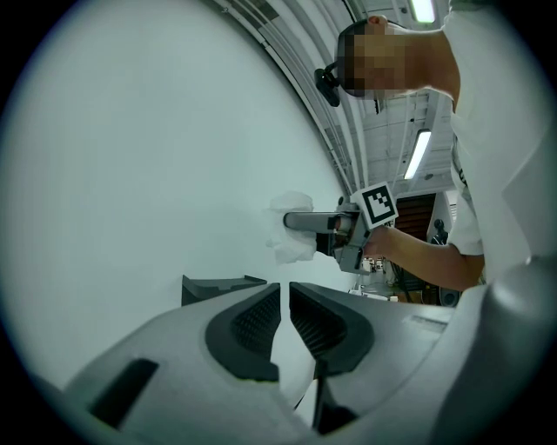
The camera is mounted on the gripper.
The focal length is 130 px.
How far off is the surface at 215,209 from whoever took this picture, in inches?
about 12.5 inches
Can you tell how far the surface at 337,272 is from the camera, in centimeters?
about 136.0 centimeters
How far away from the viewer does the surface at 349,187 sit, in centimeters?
about 236.9 centimeters
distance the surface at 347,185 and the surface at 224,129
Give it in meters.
about 2.502 meters
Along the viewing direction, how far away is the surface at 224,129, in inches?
about 13.9 inches
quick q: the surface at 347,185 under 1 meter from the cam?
nope
